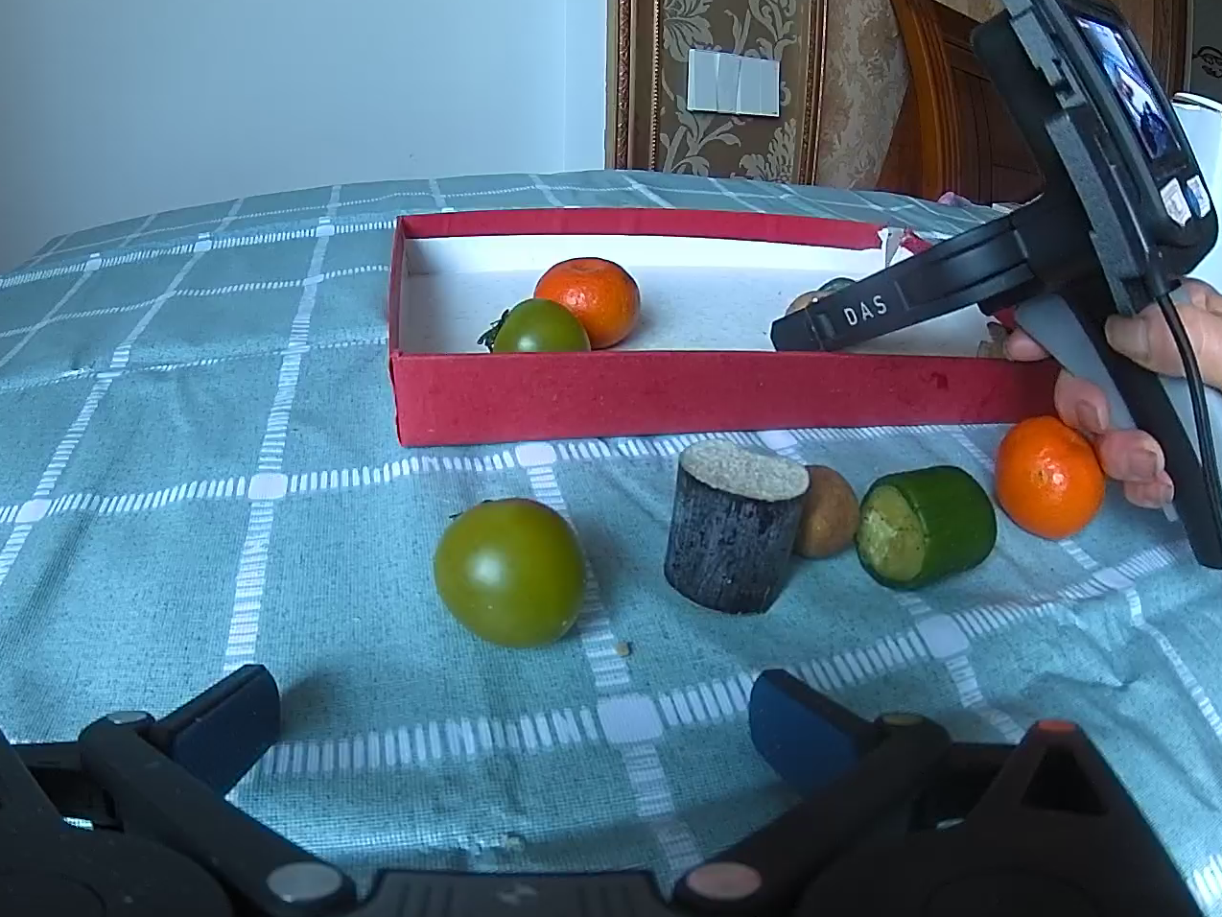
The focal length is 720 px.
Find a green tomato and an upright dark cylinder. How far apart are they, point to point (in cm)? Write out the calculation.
Green tomato: at (510, 573), depth ~ 15.5 cm
Upright dark cylinder: at (734, 529), depth ~ 16.9 cm
Offset across the image ~ 5.5 cm
Depth offset = 16.9 - 15.5 = 1.4 cm
Total distance = sqrt(offset across the image**2 + depth offset**2) = sqrt(5.5**2 + 1.4**2) = 5.7 cm
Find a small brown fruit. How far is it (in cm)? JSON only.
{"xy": [827, 525], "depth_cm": 18.6}
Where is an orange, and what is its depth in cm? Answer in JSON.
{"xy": [1050, 491], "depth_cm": 18.9}
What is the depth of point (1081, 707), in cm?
14.3
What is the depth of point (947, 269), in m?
0.184
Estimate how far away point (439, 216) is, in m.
0.369
